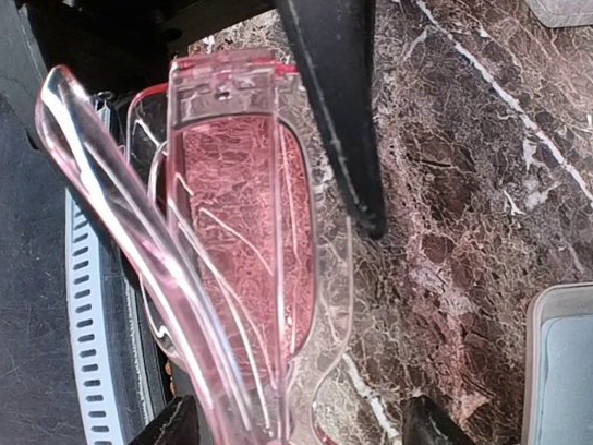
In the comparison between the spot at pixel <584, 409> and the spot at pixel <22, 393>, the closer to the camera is the spot at pixel <584, 409>.
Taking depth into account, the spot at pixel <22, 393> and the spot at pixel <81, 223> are 6.2 inches apart.
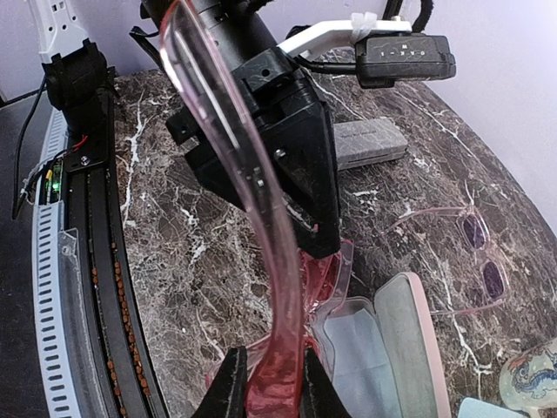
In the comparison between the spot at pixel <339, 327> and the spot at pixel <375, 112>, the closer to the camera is the spot at pixel <339, 327>.
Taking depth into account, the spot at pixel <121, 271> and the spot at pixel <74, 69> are 10.4 inches apart.
